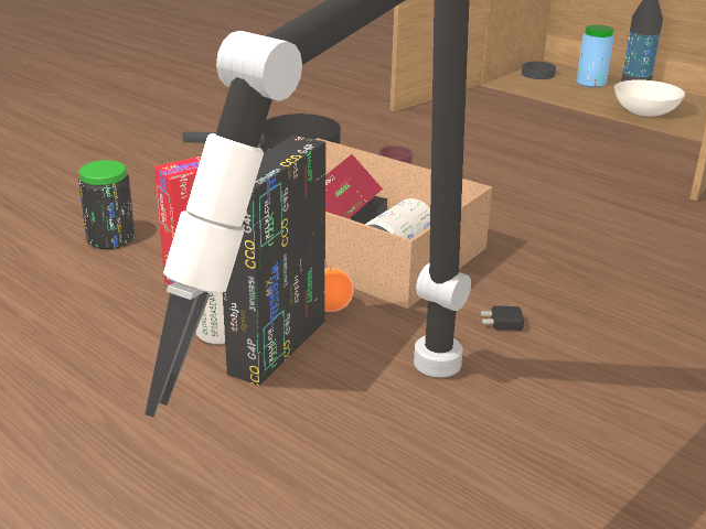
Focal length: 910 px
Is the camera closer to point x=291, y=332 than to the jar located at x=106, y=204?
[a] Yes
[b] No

[a]

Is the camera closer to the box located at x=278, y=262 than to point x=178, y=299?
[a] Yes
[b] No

[b]

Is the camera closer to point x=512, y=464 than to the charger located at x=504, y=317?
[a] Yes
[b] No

[a]

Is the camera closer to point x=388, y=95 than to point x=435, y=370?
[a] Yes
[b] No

[b]

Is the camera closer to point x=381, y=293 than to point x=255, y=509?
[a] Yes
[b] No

[b]

